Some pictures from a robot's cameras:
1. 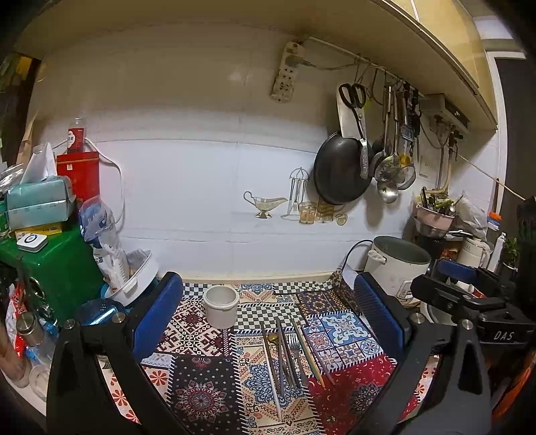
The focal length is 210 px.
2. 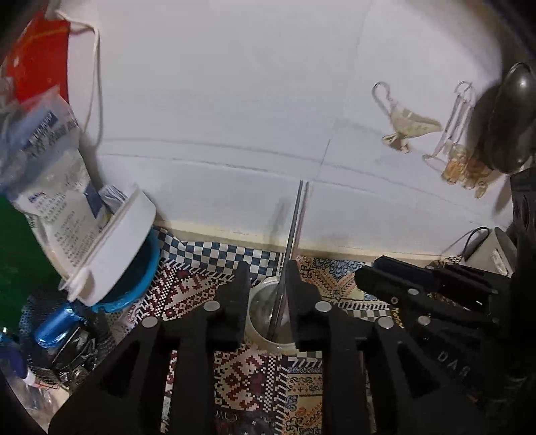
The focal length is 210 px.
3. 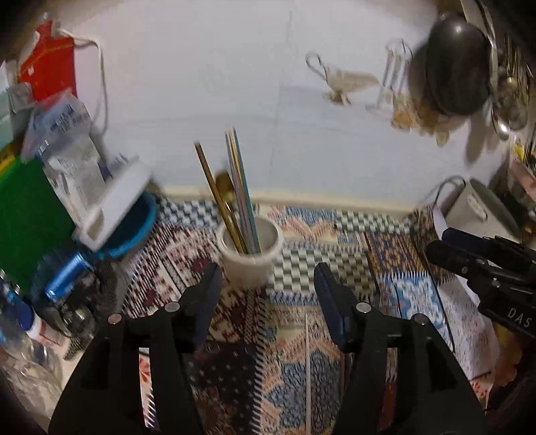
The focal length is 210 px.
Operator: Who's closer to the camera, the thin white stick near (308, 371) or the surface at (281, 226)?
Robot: the thin white stick near (308, 371)
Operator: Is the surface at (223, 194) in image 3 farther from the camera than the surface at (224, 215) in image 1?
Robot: nope
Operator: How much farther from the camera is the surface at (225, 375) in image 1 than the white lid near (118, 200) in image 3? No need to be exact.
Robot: 110mm
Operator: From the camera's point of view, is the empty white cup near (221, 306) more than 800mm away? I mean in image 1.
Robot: nope
